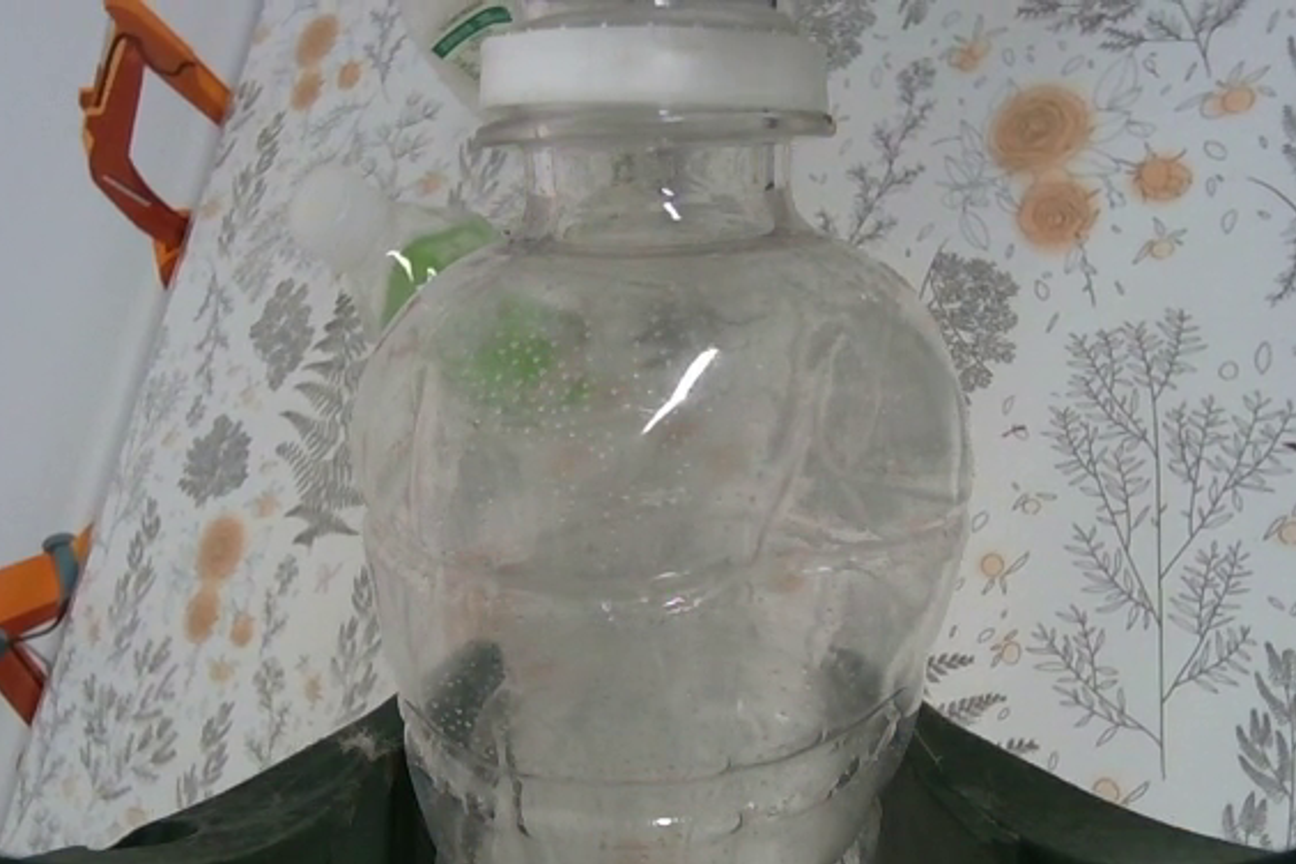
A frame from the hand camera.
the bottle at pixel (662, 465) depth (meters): 0.069
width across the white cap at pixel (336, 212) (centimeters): 3.4
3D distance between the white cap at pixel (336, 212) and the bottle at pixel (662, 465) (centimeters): 29.2
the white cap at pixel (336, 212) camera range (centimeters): 31.4
